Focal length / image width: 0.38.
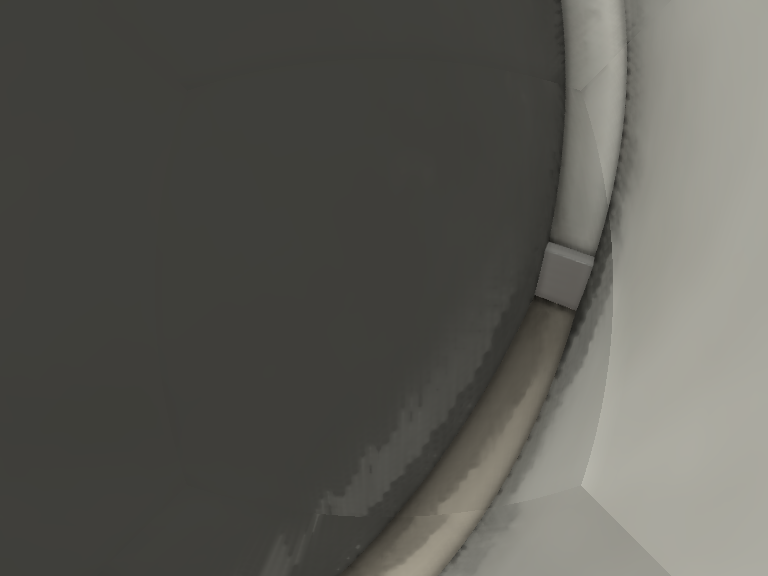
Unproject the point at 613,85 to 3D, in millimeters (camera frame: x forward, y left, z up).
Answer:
(394, -514, 454)

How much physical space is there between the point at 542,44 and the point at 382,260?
0.419 metres

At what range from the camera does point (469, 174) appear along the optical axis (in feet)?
0.639

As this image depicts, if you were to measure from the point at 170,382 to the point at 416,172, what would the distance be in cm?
14.5

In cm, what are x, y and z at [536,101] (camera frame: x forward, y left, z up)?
(29.4, -20.1, 24.6)

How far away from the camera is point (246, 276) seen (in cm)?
9.0

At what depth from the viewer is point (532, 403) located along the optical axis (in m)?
0.602

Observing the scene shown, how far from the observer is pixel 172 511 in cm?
8.0

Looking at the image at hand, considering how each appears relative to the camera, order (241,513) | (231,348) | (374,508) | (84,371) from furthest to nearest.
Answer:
1. (374,508)
2. (241,513)
3. (231,348)
4. (84,371)

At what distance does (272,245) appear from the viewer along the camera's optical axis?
94 millimetres

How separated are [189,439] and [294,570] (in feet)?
0.926

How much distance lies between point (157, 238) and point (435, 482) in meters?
0.638

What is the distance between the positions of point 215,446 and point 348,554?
44.6 centimetres

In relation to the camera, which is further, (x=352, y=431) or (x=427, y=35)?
(x=352, y=431)

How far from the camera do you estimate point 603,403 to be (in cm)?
16.0

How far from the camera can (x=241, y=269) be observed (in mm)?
87

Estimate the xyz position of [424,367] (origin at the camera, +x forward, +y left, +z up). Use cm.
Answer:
(24.9, -3.6, -7.0)

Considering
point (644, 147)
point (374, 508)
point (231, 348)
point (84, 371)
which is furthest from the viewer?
point (374, 508)

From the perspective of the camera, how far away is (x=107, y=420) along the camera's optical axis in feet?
0.185

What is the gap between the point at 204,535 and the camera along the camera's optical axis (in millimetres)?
98

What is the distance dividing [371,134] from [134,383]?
0.128 m

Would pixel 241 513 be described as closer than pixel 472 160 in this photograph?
Yes
